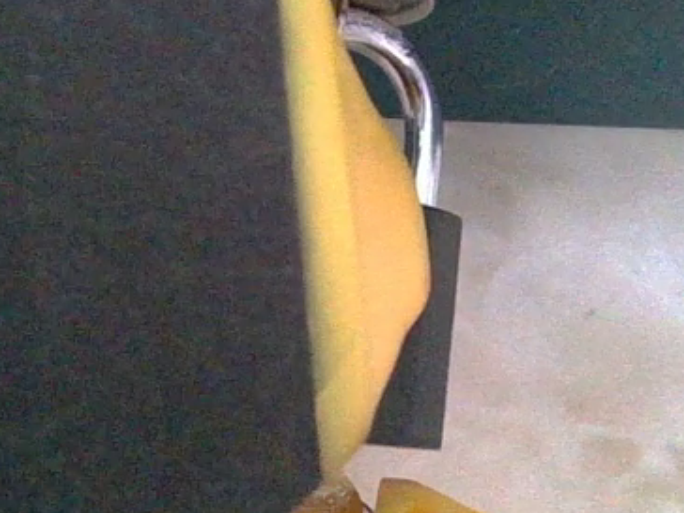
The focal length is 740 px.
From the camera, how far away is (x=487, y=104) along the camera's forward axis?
123mm

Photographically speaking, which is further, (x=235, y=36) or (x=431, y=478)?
(x=431, y=478)

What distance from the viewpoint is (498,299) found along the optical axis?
0.127 meters

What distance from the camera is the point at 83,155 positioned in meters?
0.038

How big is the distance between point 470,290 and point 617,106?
0.038m

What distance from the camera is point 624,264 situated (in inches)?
5.10

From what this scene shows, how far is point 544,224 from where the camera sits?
0.130 metres

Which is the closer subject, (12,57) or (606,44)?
(12,57)

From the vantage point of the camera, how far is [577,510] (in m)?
0.123

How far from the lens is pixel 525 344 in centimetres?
12.6

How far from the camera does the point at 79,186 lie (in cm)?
3.8

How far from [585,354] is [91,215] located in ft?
0.345

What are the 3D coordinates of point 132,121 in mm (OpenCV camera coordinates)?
(-12, -8, 40)

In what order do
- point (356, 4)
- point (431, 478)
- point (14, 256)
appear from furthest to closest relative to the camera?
point (431, 478)
point (356, 4)
point (14, 256)

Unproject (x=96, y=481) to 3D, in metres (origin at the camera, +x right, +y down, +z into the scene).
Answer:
(-0.013, 0.012, 0.038)

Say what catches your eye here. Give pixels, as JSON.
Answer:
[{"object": "thin shackle", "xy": [419, 106]}, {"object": "small dark padlock", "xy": [425, 331]}]

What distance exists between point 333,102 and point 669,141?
0.100m
